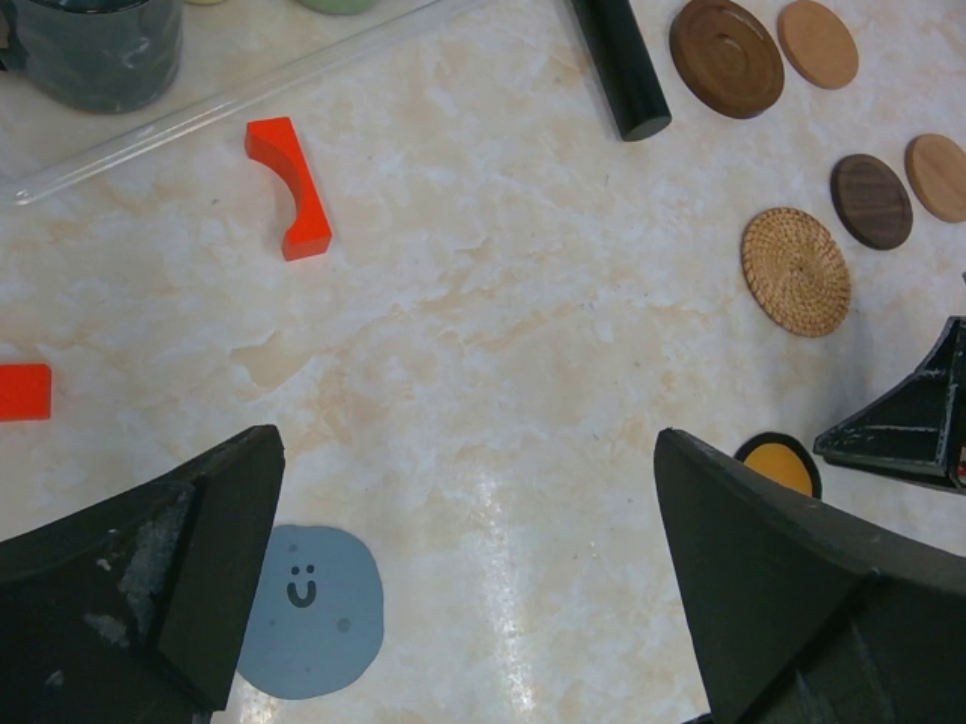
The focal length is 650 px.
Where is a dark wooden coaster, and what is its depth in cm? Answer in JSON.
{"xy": [868, 192], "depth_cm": 56.1}
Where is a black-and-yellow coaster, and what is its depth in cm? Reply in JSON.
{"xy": [775, 456], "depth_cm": 46.0}
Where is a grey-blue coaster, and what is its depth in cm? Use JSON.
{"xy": [313, 637], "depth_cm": 32.9}
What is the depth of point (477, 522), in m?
0.38
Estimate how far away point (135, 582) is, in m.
0.08
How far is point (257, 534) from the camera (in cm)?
13.2
